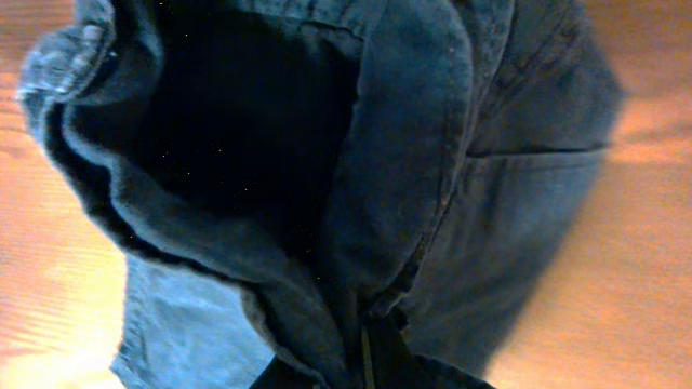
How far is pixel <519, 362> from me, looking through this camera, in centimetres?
Around 23.5 centimetres
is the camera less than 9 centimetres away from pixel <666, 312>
No
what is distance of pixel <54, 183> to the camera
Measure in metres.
Around 0.294 metres
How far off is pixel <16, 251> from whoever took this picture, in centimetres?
Around 31.7 centimetres
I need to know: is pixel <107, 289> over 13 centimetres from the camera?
Yes
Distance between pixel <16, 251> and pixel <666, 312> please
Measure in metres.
Around 0.505 metres
